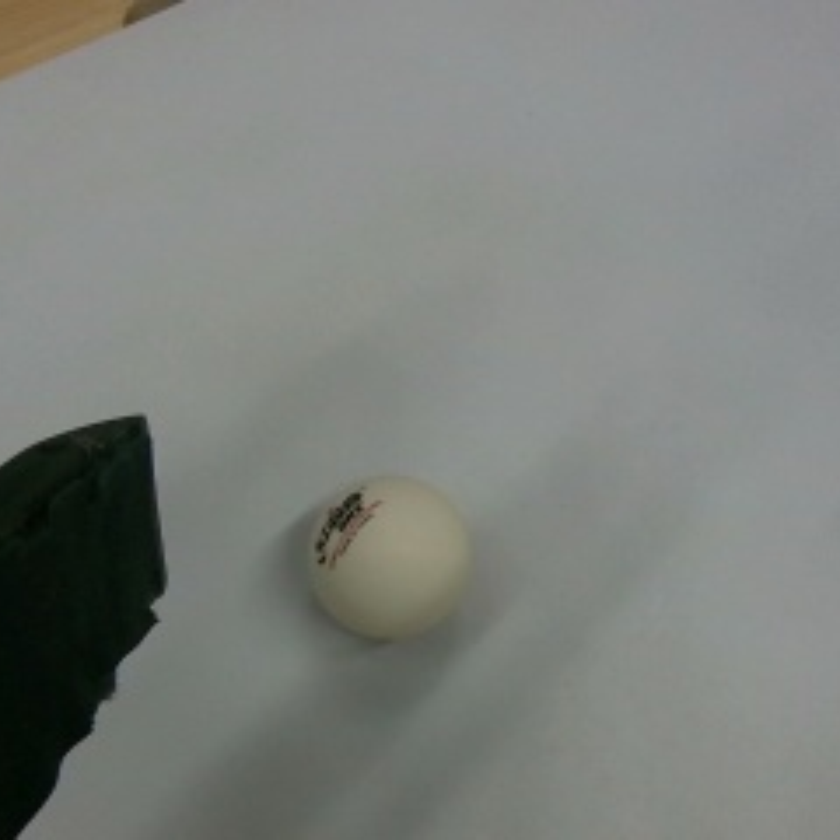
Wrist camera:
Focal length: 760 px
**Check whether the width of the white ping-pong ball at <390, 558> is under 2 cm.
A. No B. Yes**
A

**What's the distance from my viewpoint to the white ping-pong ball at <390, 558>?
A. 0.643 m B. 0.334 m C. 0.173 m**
C

